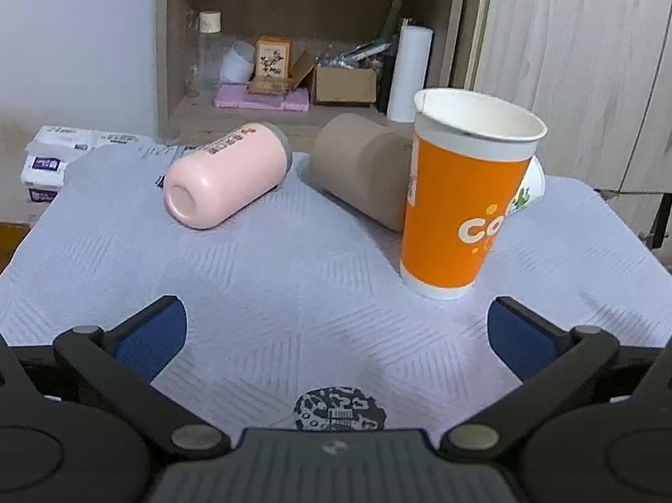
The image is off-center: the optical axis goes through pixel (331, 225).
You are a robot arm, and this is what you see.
in camera coordinates (x right, y down, z forward), what is the position of the pink tumbler? use cm.
Answer:
(-9.1, -0.5, 35.0)
quick one: x, y, z of the orange paper cup from the camera in cm? axes x right, y down, z forward.
Answer:
(8.2, -2.7, 26.2)
